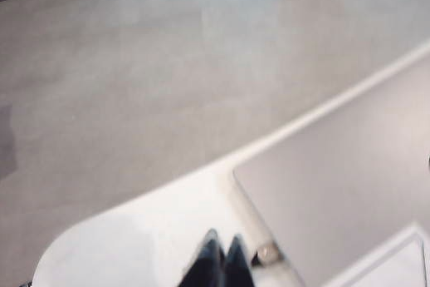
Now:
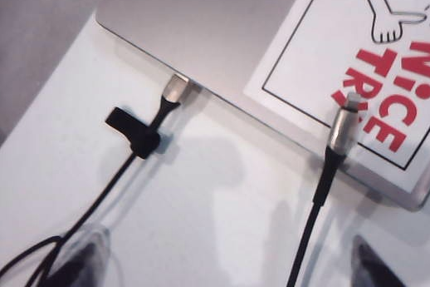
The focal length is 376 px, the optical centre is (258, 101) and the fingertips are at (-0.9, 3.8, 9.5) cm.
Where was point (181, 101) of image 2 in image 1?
[268, 265]
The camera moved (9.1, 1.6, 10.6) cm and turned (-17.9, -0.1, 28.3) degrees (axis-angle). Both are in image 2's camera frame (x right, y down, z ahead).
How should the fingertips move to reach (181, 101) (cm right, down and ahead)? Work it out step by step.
Same point in image 1: (268, 265)
Lens distortion: small
Without the rotation = (268, 265) rotated by (17.9, 0.1, -28.3) degrees = (312, 121)
Parallax in x = 312 - 181 = 131 px
Pixels from centre = 312 - 258 = 54 px
Depth = (focal length × move right - pixels from centre × move ahead) / parallax = (376 × 9.1 - 54 × 10.6) / 131 = (3421.6 - 572.4) / 131 = 2849.2 / 131 = 21.7 cm
Right of the camera = (x - centre x) × depth / focal length = (181 - 258) × 21.7 / 376 = -4.4 cm
Down from the camera = (y - centre y) × depth / focal length = (101 - 101) × 21.7 / 376 = 0.0 cm
Offset = (right, down, depth) - fingertips = (-4.4, 0.0, 21.7) - (-0.9, 3.8, 9.5) = (-3.5, -3.8, 12.2) cm
Is that point where the fingertips would close? no
